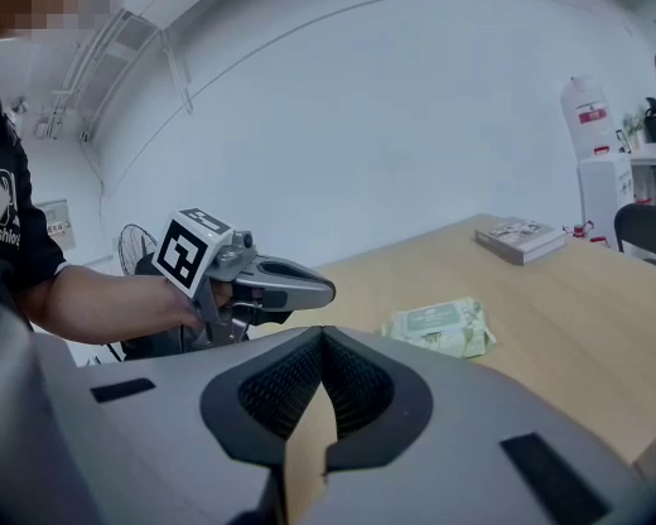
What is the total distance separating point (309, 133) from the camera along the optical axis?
86.7 centimetres

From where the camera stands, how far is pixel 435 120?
734mm

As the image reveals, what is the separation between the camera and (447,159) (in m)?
0.792

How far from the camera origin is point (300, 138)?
2.896 ft

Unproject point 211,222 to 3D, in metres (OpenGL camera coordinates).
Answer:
(-0.133, 0.042, -0.194)

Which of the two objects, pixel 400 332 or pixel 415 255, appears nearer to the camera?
pixel 400 332

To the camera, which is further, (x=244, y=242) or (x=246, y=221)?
(x=246, y=221)

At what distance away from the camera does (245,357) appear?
0.076 metres

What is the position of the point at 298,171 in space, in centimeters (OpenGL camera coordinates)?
(-16.2, 49.1, -94.6)

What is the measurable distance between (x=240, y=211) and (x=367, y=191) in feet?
2.527

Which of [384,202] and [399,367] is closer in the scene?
[399,367]

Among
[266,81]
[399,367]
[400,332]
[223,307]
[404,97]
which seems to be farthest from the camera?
[266,81]

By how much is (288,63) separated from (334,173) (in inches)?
29.17

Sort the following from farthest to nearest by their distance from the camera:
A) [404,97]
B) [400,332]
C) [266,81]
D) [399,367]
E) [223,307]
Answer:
[266,81] → [404,97] → [400,332] → [223,307] → [399,367]

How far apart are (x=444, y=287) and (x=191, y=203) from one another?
1533 mm

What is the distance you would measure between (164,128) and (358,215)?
64.93 inches

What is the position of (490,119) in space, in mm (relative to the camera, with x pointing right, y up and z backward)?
(886, 735, -663)

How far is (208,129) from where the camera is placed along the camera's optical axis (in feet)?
3.095

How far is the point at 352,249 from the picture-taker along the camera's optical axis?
1.033 m

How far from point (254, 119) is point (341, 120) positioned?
520mm

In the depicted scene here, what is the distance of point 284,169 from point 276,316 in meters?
0.931

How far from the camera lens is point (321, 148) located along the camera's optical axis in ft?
2.904

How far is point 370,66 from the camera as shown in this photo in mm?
683
